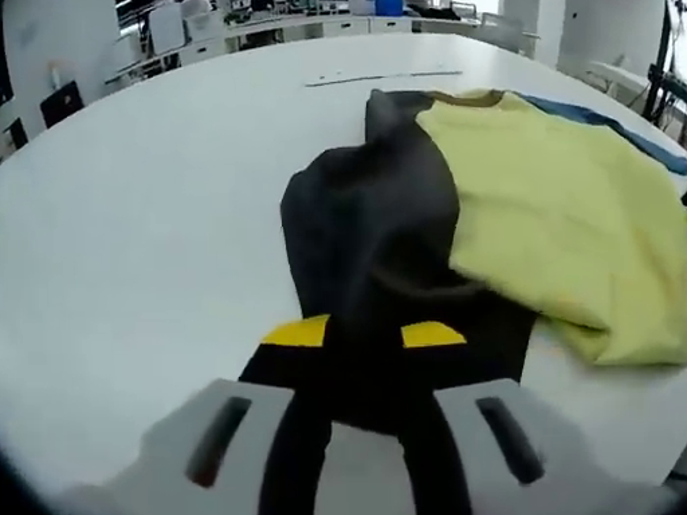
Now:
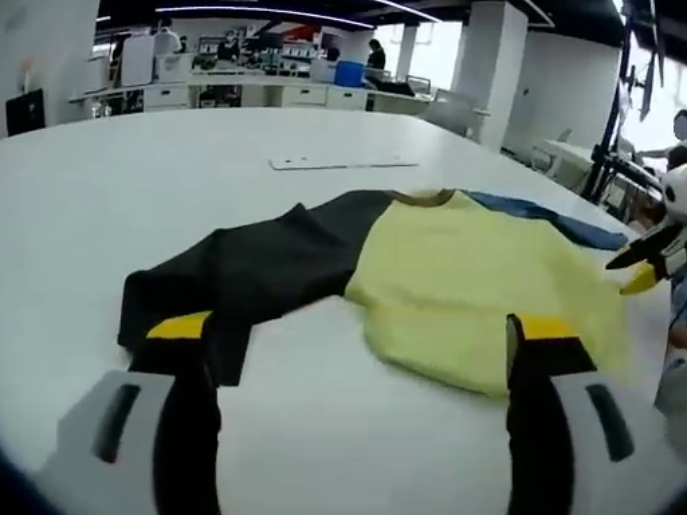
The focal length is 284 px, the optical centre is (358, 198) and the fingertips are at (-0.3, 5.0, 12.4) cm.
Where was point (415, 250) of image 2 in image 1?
[463, 146]
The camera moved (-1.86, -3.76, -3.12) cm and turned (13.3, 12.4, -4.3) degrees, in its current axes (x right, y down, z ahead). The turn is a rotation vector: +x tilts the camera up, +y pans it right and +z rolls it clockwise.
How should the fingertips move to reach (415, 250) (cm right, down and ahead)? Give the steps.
In image 1: (463, 146)
Lens distortion: too large to triangulate
Depth ≈ 29.1 cm
Right of the camera = (x − centre x) × depth / focal length = (415 − 358) × 29.1 / 284 = 5.8 cm
Down from the camera = (y − centre y) × depth / focal length = (250 − 198) × 29.1 / 284 = 5.3 cm
From the fingertips = (right, down, depth) − fingertips = (5.8, 5.3, 29.1) − (-0.3, 5.0, 12.4) = (6.1, 0.3, 16.7) cm
Would closing now pinch that exact spot? no
